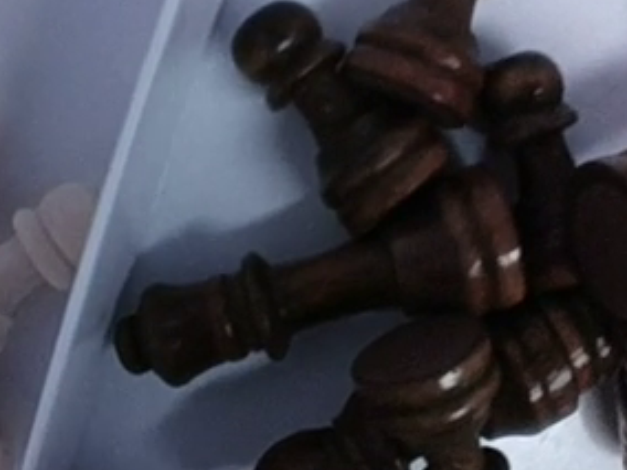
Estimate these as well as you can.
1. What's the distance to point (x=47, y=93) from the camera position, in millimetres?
That's 94 mm.
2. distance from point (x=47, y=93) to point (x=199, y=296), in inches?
Around 1.3 in, point to point.
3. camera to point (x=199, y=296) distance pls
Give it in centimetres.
Depth: 8.9 cm.
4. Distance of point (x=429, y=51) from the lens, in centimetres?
It's roughly 8.4 cm from the lens.
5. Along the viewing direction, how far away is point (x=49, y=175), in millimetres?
Maybe 95 mm.
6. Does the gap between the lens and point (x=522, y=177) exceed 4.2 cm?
Yes
